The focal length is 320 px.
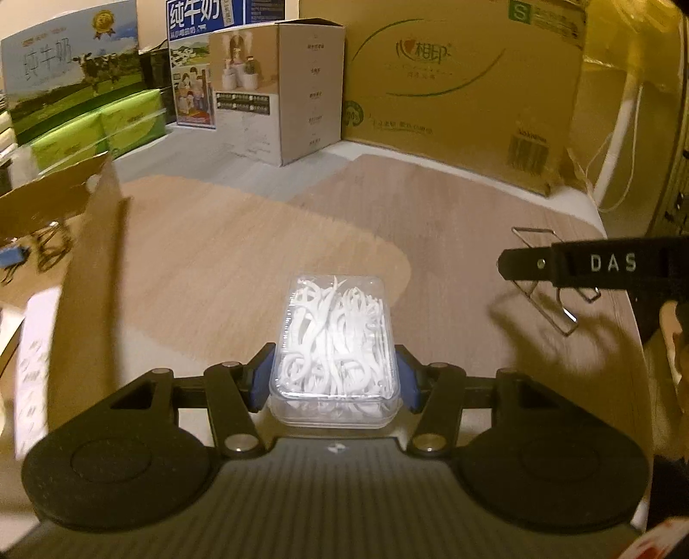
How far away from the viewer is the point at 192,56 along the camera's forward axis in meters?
0.43

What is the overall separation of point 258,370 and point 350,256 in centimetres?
15.3

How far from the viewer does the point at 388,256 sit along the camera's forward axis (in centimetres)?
25.5

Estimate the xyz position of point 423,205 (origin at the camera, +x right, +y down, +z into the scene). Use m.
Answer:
(0.090, -0.069, 0.319)

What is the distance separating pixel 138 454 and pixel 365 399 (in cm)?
9.1

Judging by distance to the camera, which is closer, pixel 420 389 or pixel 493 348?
pixel 420 389

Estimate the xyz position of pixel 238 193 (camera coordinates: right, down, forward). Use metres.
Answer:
(-0.104, -0.084, 0.325)

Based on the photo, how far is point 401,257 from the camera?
0.25 meters

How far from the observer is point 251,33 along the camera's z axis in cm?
28.2

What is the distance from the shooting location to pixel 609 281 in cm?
10.4

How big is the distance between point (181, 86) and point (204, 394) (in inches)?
24.01

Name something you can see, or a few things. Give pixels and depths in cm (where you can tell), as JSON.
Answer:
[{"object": "large brown carton", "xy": [465, 86], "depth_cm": 33.2}, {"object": "white box", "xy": [297, 95], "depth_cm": 34.3}, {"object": "wire clip", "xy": [556, 318]}, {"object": "open brown cardboard box", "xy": [82, 194], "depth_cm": 28.1}]

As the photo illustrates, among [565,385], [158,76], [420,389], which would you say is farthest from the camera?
[158,76]

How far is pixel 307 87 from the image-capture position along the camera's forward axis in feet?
1.14

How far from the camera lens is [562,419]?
0.187 feet

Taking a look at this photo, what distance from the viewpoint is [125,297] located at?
0.676ft

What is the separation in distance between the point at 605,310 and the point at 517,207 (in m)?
0.17

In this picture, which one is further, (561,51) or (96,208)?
(561,51)
